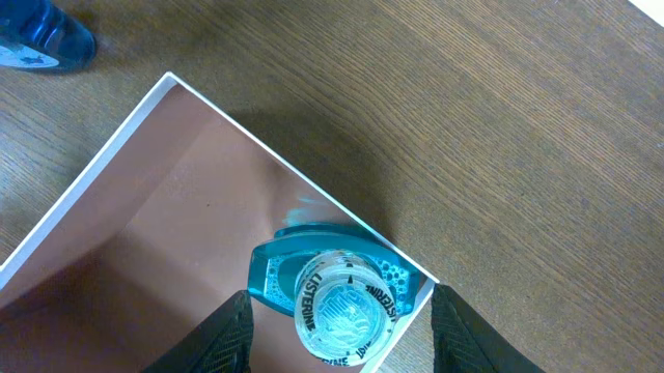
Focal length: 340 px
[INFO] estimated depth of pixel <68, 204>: 18.1 cm
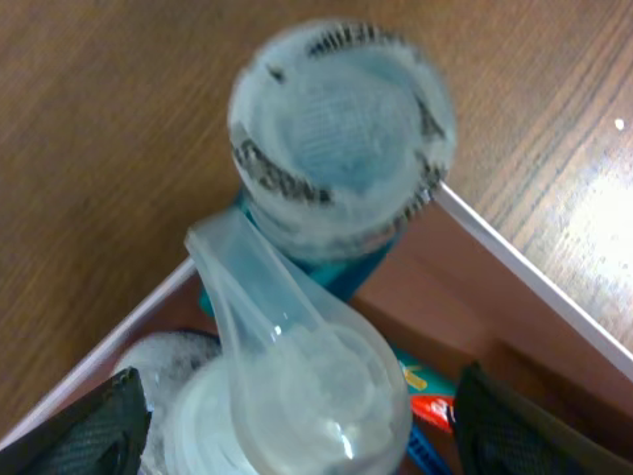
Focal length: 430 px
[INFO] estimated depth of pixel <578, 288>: 23.2 cm
